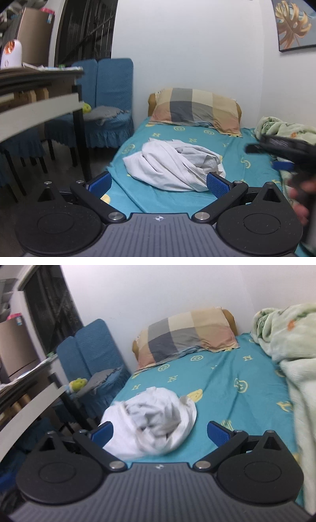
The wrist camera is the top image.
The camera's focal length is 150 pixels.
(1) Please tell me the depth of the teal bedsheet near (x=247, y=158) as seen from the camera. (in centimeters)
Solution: 66.0 centimeters
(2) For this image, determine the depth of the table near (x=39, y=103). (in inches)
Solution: 16.8 inches
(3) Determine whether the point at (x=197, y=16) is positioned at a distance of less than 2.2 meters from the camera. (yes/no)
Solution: Yes
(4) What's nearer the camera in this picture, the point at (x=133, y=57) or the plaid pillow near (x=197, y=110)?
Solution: The plaid pillow near (x=197, y=110)
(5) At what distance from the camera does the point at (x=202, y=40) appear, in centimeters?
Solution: 113.1 centimeters
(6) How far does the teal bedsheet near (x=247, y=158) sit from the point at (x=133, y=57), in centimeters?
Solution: 129.1 centimeters
